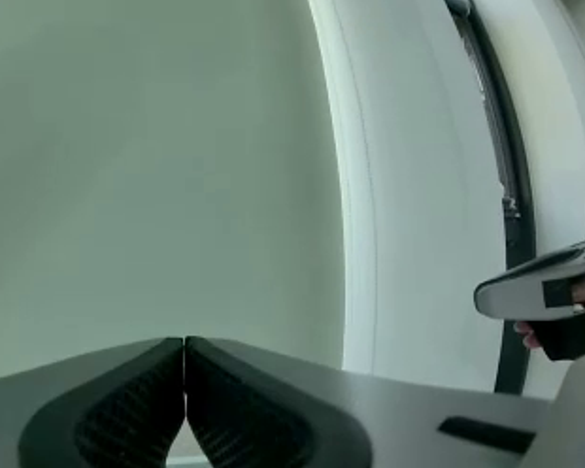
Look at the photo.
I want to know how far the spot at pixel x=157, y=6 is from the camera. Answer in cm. Approximately 37.1 centimetres.
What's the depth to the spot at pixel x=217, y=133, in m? The camera is 0.414 metres from the spot at pixel x=217, y=133.
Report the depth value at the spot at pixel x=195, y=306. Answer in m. About 0.396 metres.
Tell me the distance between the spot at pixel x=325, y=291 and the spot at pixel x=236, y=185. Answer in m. approx 0.226 metres
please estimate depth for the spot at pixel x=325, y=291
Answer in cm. 49.1 centimetres, roughly.
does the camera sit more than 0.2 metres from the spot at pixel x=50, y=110 yes
